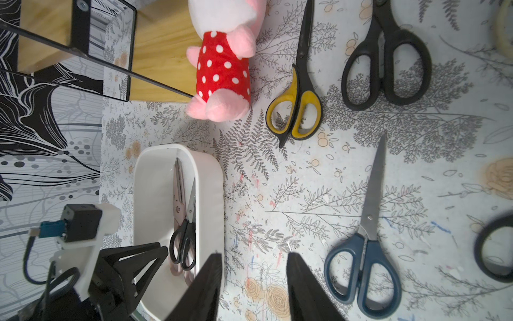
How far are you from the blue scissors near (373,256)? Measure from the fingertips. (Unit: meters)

0.148

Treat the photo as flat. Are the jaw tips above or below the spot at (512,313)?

above

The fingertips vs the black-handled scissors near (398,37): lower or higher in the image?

lower

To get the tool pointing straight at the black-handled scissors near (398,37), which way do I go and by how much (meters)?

0.134 to the right; 0.109 up

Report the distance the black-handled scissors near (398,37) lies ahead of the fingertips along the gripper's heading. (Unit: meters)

0.138

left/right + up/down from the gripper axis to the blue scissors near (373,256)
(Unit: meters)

0.117 to the right; 0.071 down

